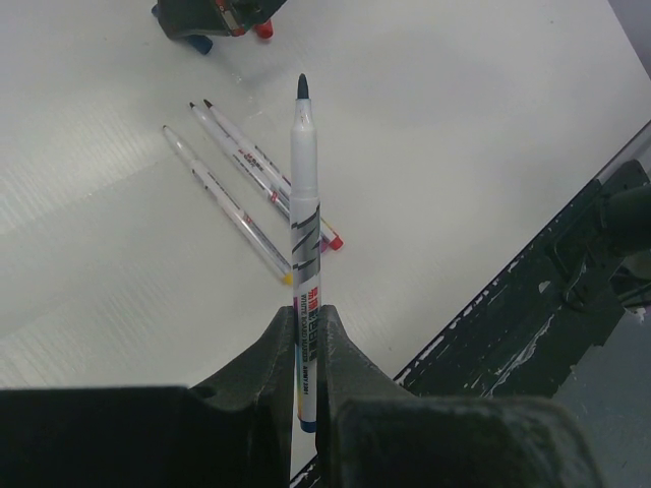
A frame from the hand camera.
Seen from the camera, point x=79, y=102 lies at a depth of 23.5 centimeters.
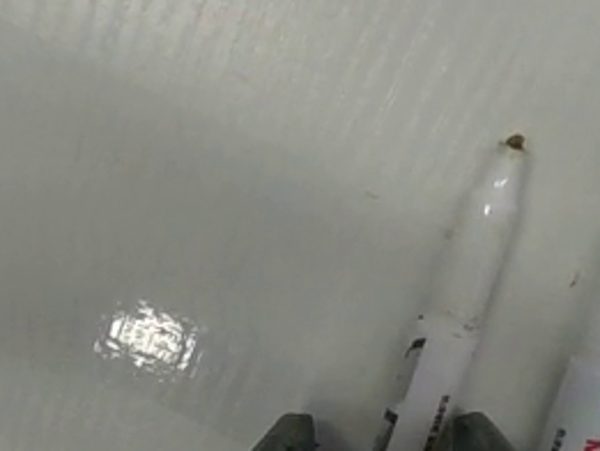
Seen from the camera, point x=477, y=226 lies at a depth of 13.9 centimeters.
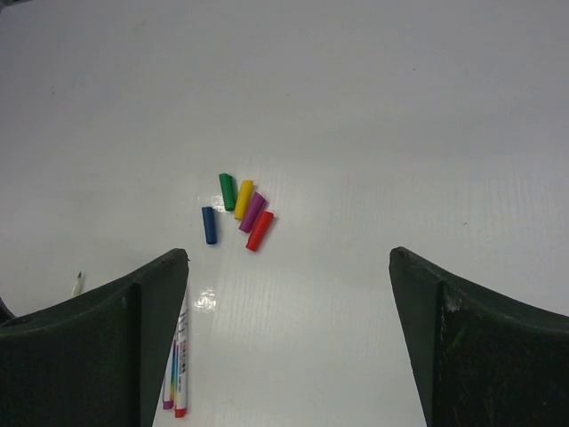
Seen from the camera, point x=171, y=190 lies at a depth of 40.3 centimeters.
